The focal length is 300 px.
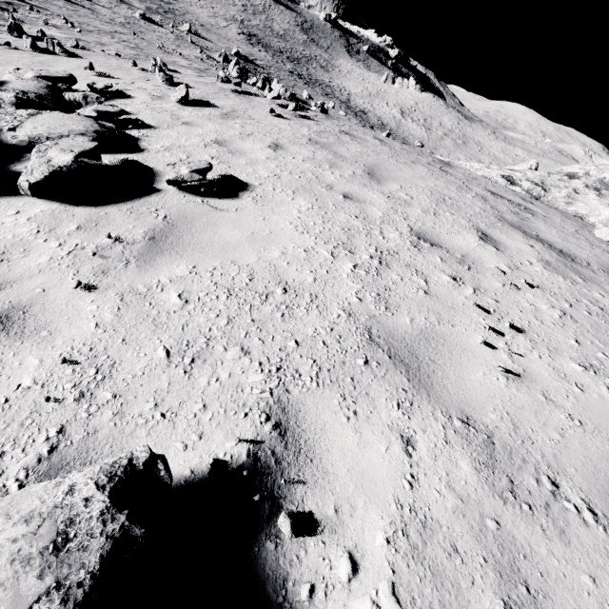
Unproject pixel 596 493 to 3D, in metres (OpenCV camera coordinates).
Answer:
(1.70, 1.10, 1.78)

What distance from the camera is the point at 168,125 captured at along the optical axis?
20.3 ft

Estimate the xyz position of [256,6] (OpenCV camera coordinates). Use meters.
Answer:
(-12.38, -76.84, 78.44)

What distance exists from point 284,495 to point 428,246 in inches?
129

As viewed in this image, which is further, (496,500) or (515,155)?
(515,155)

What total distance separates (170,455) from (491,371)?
232cm

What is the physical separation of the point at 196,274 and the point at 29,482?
5.79ft

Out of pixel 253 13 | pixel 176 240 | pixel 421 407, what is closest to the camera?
pixel 421 407

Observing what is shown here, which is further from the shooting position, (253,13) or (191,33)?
(253,13)

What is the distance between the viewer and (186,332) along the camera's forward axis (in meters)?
2.25

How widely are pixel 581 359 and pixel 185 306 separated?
3396mm

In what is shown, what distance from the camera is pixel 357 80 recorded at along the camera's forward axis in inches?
2857

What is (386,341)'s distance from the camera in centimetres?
247

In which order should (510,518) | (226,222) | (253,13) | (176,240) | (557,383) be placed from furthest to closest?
(253,13) > (226,222) > (176,240) > (557,383) > (510,518)

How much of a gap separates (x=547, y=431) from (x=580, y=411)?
0.42m

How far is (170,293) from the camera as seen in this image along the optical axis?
254cm

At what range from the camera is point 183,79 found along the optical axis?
1058 centimetres

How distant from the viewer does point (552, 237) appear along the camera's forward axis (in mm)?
5012

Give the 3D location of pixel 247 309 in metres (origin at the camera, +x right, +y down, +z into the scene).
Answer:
(-0.47, 0.04, 2.52)

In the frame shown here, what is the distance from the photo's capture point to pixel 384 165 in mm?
6238

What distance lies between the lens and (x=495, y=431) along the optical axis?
78.3 inches

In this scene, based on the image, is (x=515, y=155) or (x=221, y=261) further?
(x=515, y=155)

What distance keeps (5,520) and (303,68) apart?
7710cm
